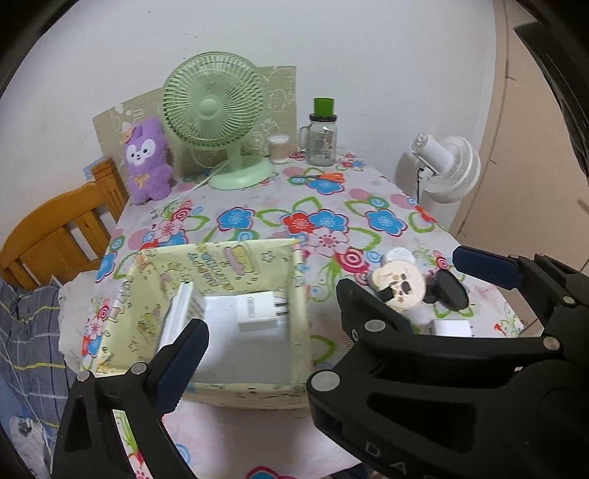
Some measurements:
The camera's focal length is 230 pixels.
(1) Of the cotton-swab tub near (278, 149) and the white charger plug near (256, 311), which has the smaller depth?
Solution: The white charger plug is the nearer one.
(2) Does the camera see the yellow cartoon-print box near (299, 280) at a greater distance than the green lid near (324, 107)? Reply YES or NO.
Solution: NO
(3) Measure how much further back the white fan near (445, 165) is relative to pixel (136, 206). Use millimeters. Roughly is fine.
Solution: The white fan near (445, 165) sits 149 millimeters further back.
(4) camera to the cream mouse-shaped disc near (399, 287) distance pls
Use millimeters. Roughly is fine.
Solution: Around 281 millimeters.
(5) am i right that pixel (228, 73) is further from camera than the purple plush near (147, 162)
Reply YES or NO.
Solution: NO
